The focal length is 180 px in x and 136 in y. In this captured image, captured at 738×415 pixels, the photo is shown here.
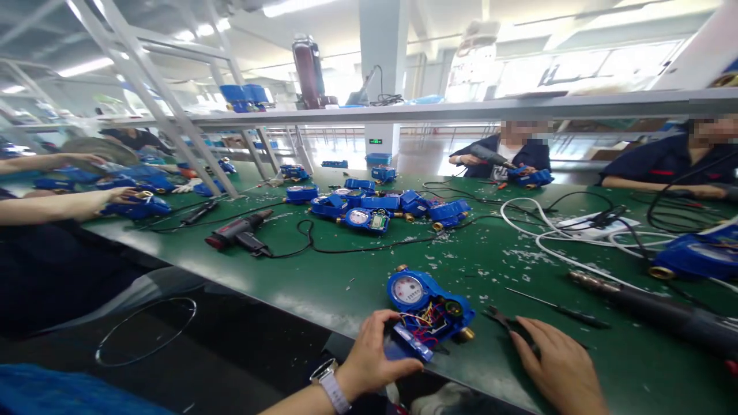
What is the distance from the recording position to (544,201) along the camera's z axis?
2.691 feet

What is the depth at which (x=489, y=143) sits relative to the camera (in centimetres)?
110.4

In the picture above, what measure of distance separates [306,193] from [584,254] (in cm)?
98.3

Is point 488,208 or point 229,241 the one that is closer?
point 229,241

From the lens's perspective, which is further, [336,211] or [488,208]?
[488,208]

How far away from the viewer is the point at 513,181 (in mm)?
1005

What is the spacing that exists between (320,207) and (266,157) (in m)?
0.708

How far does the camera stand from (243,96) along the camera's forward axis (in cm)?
61.8

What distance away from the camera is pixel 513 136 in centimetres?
96.5

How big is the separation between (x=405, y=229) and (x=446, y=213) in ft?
0.514

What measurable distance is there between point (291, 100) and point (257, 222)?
1.814 ft

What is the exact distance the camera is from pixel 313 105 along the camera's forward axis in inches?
22.22

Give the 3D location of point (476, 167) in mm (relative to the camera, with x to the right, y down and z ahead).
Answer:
(707, -364, 1151)

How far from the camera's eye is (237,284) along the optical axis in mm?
452

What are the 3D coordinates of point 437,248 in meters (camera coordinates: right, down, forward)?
(0.218, 0.156, 0.550)

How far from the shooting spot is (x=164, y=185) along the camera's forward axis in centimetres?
102.0

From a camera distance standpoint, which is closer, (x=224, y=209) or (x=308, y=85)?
(x=308, y=85)

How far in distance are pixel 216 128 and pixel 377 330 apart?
3.981 ft

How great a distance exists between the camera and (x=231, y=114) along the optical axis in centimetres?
66.3

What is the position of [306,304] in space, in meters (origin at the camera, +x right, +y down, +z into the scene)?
(-0.135, 0.281, 0.403)

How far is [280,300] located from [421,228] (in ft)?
1.635
